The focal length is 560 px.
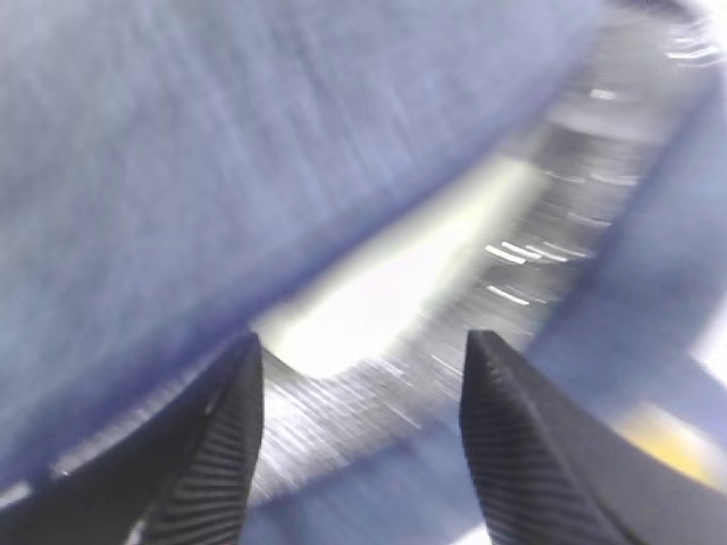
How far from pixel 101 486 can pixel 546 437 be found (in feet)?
0.190

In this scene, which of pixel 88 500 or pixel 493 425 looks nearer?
pixel 88 500

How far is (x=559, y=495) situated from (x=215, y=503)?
51 mm

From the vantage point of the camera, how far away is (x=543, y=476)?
0.247 ft

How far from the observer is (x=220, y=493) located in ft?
0.293

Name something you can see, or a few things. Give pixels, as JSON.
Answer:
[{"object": "blurred lunch box", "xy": [375, 274]}]

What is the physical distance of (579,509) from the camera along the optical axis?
0.209 feet

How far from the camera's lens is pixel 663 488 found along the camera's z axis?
2.61 inches

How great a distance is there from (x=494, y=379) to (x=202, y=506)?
0.051m

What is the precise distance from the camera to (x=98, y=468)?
72mm

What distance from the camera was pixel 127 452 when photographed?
75mm

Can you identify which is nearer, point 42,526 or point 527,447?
point 42,526

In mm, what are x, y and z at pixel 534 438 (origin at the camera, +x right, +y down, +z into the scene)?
(24, 27, 80)

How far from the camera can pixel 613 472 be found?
0.070 meters

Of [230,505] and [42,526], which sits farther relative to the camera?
[230,505]

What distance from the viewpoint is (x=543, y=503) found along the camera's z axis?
0.247 feet

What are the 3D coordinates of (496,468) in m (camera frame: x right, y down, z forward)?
(0.022, 0.037, 0.097)
